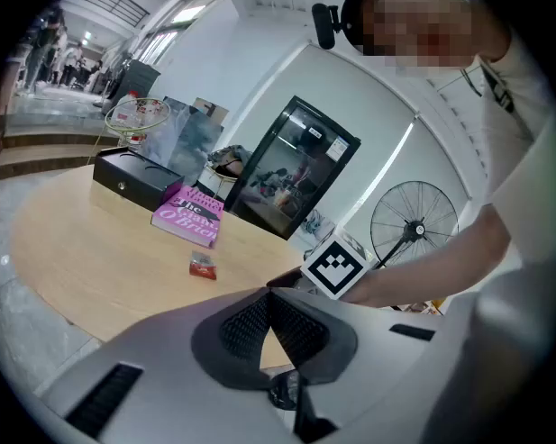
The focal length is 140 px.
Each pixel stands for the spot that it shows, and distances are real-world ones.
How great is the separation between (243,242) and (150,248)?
0.28m

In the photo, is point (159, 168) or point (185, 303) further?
point (159, 168)

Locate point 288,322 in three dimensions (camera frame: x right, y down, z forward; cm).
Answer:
(0.8, 7.1, 8.3)

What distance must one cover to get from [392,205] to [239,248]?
116.7cm

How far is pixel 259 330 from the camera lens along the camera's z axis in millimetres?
87

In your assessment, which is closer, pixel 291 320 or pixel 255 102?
pixel 291 320

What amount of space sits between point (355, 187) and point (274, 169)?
4.082 feet

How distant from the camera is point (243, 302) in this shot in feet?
0.27

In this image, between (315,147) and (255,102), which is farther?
(255,102)

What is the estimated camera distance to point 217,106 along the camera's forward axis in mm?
1183

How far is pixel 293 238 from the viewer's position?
59.82 inches

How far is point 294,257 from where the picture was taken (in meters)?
0.60

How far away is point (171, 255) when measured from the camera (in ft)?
0.78

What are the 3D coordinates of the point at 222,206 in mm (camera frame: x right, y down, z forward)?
(-211, -58, 490)

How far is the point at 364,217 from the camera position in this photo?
1.52 m

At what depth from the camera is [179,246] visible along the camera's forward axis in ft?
0.89

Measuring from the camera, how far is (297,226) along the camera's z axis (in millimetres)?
695

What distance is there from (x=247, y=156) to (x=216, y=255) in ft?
3.56

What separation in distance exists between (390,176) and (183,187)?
6.494ft

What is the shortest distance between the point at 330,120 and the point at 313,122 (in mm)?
80

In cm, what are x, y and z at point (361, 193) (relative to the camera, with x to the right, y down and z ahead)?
(98.7, -33.8, 145.6)

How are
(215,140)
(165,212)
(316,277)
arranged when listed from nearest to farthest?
(316,277), (165,212), (215,140)

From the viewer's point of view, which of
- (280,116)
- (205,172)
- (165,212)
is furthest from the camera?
(205,172)
